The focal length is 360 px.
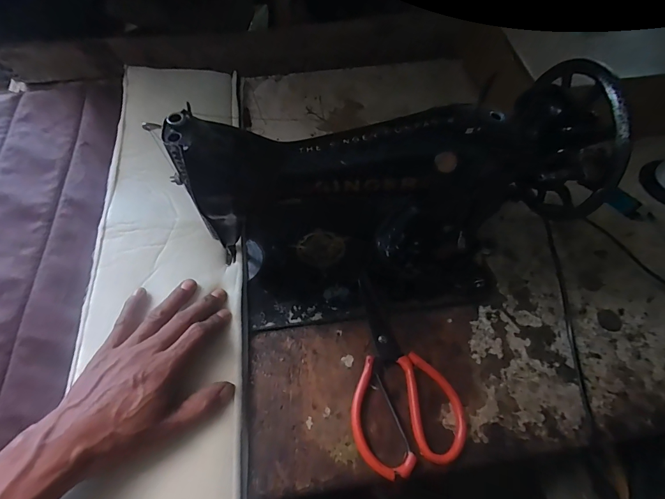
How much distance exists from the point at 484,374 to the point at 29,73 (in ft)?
2.729

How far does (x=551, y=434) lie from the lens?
334 millimetres

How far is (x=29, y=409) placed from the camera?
33.0 cm

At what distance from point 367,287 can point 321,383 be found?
0.375 ft

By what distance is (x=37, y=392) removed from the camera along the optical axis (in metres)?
0.336

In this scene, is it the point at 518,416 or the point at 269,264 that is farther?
the point at 269,264

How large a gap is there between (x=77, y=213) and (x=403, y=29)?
1.961ft

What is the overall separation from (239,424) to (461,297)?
0.264 metres

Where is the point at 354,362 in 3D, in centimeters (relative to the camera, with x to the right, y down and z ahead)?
(2.3, 11.7, 36.6)

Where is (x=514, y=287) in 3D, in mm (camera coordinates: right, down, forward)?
(208, 43, 406)

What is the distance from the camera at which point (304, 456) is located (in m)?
0.324

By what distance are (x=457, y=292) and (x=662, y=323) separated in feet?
0.712

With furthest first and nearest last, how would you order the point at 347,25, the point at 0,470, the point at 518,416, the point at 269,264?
the point at 347,25
the point at 269,264
the point at 518,416
the point at 0,470

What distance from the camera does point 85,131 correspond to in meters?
0.504

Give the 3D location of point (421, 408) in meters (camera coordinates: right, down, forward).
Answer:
(0.087, 0.155, 0.346)

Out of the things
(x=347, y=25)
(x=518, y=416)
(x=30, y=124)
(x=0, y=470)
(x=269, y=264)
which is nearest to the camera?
(x=0, y=470)

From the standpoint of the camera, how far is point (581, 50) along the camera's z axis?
482 mm

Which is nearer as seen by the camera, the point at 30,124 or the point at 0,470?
the point at 0,470

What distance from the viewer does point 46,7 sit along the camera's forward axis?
1.903ft

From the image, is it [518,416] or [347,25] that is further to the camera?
[347,25]

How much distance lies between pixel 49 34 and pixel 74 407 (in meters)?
0.652

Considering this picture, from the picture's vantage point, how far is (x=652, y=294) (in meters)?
0.398

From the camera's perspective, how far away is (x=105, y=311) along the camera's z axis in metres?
0.367
